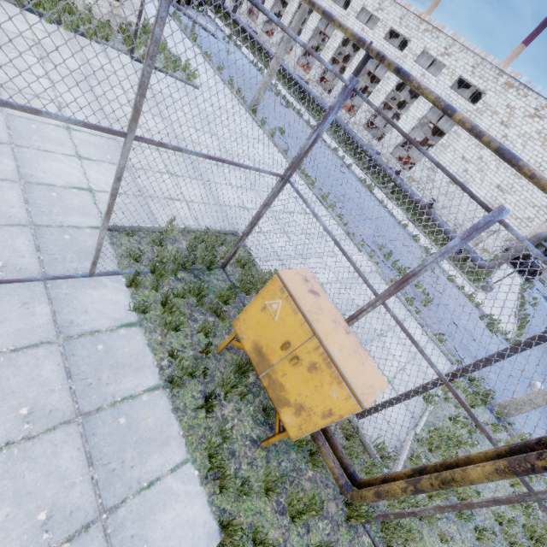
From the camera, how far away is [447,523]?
5039 mm

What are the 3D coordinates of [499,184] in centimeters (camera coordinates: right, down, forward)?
(1833, -724, 2217)

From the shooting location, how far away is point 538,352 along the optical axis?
57.1 feet

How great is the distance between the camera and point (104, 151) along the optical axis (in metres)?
6.21

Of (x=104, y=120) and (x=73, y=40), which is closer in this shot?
(x=104, y=120)

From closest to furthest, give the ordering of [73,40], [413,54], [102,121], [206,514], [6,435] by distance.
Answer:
[6,435] < [206,514] < [102,121] < [73,40] < [413,54]

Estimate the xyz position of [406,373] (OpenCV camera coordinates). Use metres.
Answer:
(3.61, 2.70, 7.43)

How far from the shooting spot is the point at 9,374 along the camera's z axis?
3000mm

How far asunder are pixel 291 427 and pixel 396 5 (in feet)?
123

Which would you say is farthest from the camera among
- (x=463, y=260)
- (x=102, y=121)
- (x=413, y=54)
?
(x=413, y=54)

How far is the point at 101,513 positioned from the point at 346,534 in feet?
10.8

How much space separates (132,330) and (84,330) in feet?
1.92

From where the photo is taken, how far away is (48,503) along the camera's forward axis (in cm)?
259

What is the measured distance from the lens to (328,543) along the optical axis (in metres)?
3.72

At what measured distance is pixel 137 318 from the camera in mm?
4195

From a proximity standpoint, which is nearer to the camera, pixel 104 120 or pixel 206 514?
pixel 206 514

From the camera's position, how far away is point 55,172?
5066mm

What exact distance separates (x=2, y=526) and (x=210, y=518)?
193cm

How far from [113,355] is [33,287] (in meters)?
1.39

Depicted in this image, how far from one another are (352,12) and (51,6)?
31.7m

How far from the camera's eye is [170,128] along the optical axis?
8.67 meters

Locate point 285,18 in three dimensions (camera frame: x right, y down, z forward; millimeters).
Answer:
(1566, -32240, 34562)

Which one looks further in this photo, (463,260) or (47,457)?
(463,260)
